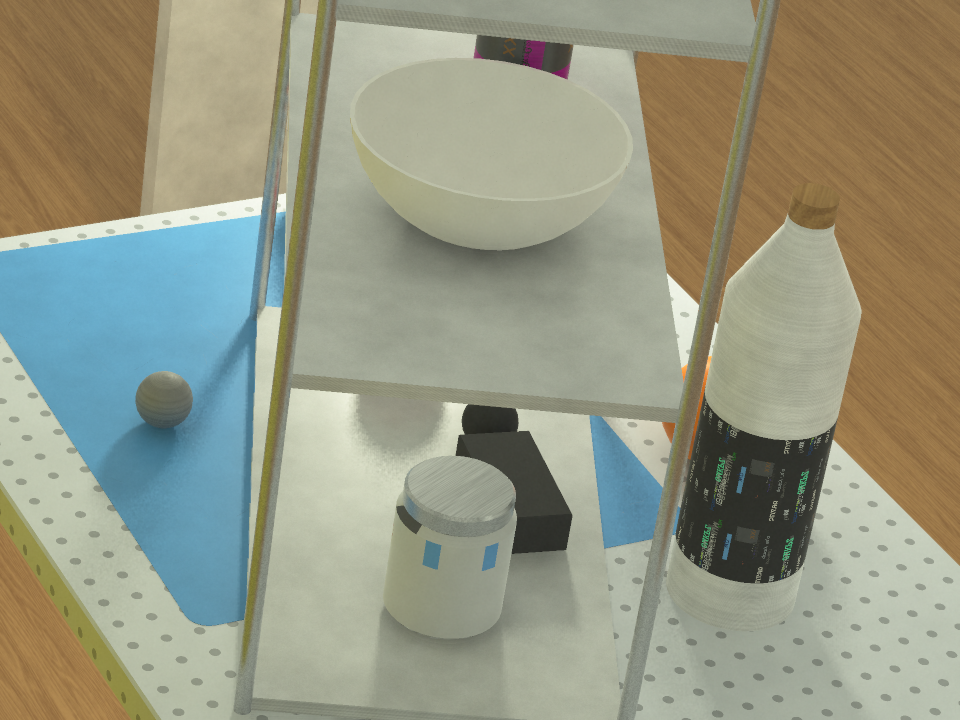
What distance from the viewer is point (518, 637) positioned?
2.191 m

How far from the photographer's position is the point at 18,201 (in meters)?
4.187

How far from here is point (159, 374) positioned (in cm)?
233.7

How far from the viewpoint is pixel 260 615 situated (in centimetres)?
206.4

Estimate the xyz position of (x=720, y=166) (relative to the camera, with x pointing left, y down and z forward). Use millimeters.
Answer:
(-320, -257, 4499)

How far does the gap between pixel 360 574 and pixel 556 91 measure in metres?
0.342

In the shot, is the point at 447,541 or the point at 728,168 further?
the point at 447,541

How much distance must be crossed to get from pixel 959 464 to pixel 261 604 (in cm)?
203.8

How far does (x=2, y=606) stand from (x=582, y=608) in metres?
1.406

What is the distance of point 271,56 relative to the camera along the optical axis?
3916 millimetres

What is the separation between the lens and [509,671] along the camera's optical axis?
2.160m

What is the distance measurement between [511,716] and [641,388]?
0.812 feet

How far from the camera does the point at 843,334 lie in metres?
2.132

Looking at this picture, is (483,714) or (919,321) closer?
(483,714)

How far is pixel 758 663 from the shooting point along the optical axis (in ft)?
7.280

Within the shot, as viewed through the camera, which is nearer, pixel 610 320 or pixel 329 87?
pixel 610 320

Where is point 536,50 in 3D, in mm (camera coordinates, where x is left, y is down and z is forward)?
(-37, -200, 2191)

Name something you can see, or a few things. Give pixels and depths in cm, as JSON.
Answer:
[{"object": "bottle", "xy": [766, 423], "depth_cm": 215.6}, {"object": "ball", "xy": [164, 399], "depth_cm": 232.7}]
